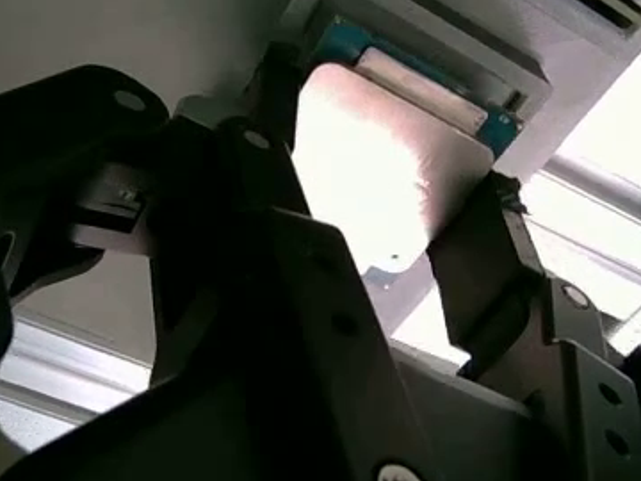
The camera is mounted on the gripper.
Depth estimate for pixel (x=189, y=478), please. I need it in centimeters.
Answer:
6.5 cm
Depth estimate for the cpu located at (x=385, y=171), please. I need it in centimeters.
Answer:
14.3 cm
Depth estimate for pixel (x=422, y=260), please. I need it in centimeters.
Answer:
19.3 cm
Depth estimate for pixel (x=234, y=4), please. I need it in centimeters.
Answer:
15.2 cm
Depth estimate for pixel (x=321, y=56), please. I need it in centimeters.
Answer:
13.2 cm
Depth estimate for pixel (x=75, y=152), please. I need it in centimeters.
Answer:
9.2 cm
